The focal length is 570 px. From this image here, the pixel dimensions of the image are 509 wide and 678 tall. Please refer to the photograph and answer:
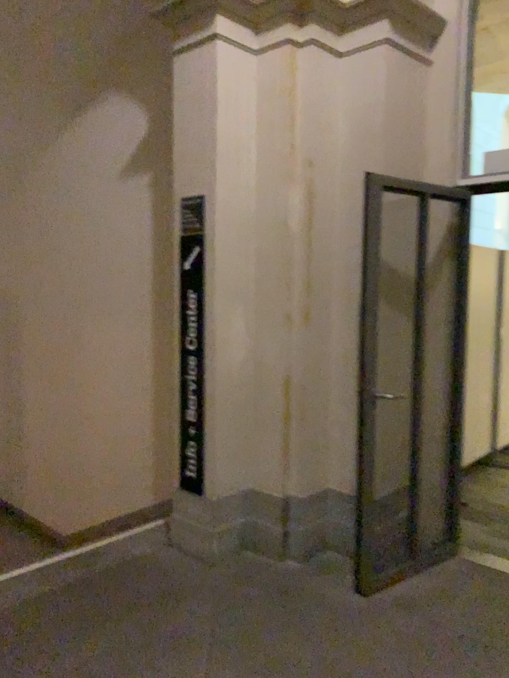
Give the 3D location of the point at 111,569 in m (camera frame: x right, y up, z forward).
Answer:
(-0.80, -1.29, 3.15)

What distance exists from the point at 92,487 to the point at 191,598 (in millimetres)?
2084

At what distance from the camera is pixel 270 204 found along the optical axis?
3.22m

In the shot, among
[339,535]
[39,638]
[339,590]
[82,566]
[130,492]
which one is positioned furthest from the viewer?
[130,492]

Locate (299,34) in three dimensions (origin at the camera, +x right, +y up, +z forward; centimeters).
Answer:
(24, 165, 310)

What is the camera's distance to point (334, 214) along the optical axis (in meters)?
3.20

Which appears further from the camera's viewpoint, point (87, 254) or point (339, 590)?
point (87, 254)

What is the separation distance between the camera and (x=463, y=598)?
9.52 feet

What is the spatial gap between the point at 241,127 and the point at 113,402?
2.38 m

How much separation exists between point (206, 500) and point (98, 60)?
10.8 ft

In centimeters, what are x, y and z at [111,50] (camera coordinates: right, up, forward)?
(-106, 210, 417)

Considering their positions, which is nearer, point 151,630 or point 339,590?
point 151,630

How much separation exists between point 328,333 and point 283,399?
1.51ft

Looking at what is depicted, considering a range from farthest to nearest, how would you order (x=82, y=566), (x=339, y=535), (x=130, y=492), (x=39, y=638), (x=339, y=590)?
(x=130, y=492)
(x=339, y=535)
(x=82, y=566)
(x=339, y=590)
(x=39, y=638)

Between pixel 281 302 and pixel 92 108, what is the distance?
2479mm

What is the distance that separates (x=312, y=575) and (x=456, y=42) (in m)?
3.12

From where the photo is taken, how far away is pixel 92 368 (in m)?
4.60

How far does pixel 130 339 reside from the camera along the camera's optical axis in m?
4.33

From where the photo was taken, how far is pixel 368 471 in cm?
292

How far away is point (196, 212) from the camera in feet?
10.5

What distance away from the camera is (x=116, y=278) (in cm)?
440

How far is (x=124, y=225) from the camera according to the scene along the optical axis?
4.30m

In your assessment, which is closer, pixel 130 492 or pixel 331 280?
pixel 331 280
